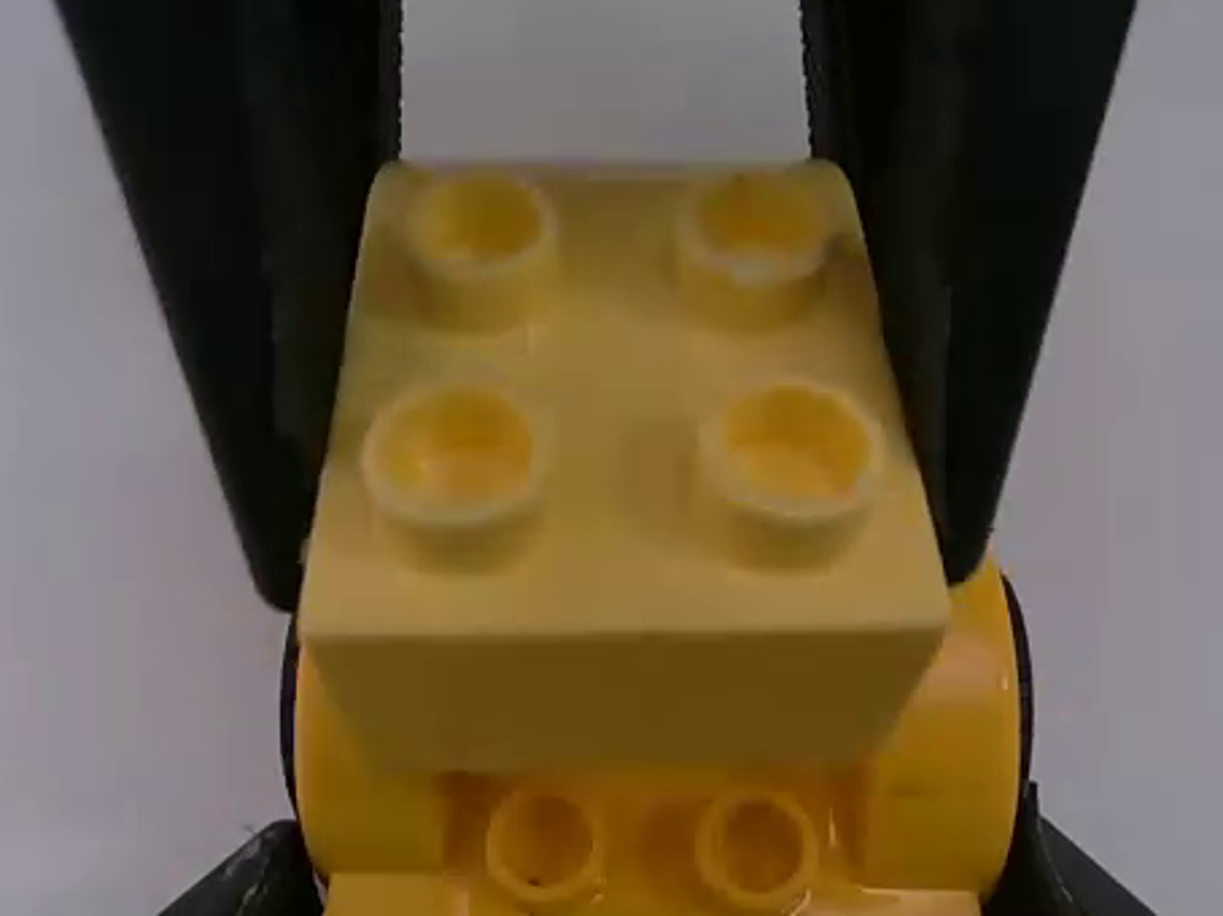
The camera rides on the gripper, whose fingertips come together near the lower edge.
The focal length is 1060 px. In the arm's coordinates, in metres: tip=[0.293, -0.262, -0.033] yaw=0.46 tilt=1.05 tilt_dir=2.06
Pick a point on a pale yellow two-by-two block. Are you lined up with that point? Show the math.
Pale yellow two-by-two block: at (623, 440)
Spot straight below the gripper: (626, 887)
Error right in the image ≈ 0.004 m
Error up in the image ≈ 0.014 m
Image right, in the arm's axes = (cos(yaw), sin(yaw)) = (cos(0.46), sin(0.46)) = (0.896, 0.444)
Image up, in the arm's axes = (-sin(yaw), cos(yaw)) = (-0.444, 0.896)
Move = error right * image right + error up * image up = 0.004 * (0.896, 0.444) + 0.014 * (-0.444, 0.896) = (-0.003, 0.014) m
Goal = tip + move = (0.293, -0.262) + (-0.003, 0.014) = (0.290, -0.248) m
Length of the move = sqrt((-0.003)^2 + 0.014^2) = 0.014 m
Lined up (within 0.02 m)? 0.014 < 0.02, so yes
